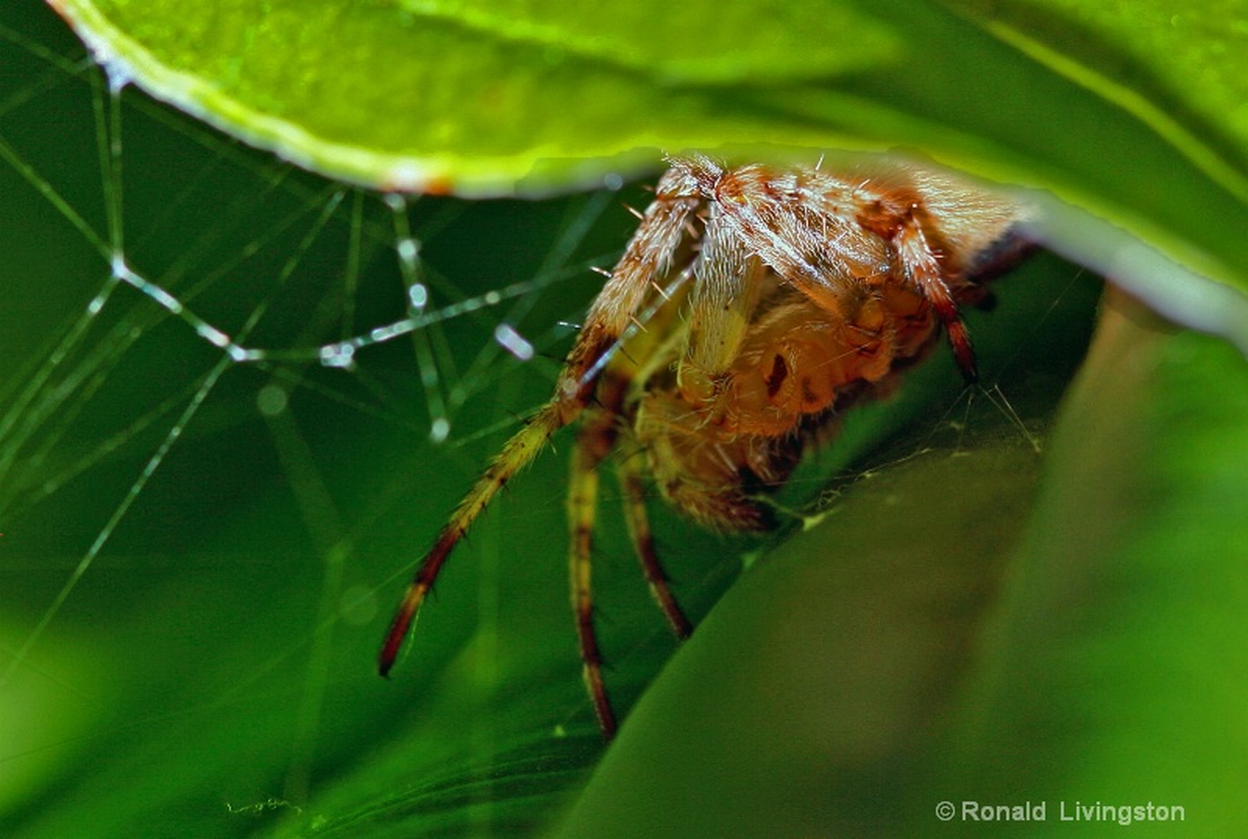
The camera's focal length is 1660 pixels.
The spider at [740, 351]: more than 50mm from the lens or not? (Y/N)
N.
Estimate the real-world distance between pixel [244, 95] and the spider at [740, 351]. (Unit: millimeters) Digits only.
13
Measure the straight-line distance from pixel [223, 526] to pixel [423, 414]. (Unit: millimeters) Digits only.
6
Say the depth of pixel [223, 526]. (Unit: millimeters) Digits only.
39
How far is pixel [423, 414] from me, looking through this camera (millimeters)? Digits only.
41
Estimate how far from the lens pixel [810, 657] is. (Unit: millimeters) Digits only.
29
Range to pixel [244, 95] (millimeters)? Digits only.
27
